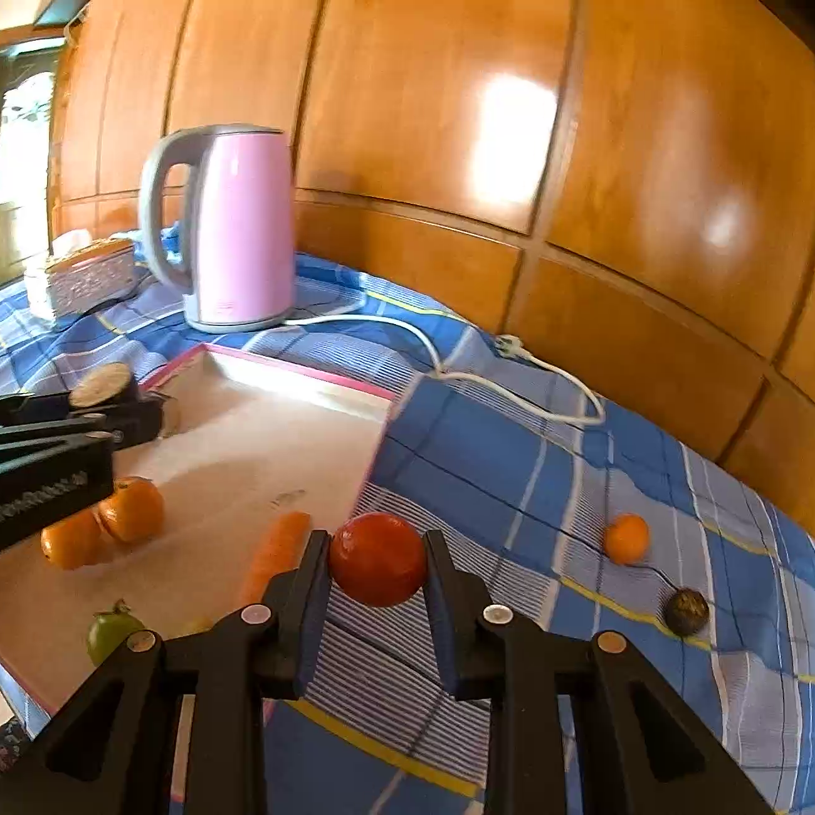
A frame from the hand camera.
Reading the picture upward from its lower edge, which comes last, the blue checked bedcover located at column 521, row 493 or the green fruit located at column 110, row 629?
the blue checked bedcover
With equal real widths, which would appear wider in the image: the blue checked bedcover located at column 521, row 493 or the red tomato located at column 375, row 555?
the red tomato
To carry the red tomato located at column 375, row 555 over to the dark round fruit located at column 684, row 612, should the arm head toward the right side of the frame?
yes
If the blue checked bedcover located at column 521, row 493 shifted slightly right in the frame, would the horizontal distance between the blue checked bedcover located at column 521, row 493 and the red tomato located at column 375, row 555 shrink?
no
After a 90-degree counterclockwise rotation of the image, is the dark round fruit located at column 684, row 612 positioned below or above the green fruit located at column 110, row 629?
above
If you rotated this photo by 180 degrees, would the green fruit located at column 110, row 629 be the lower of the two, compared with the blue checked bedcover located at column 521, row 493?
no
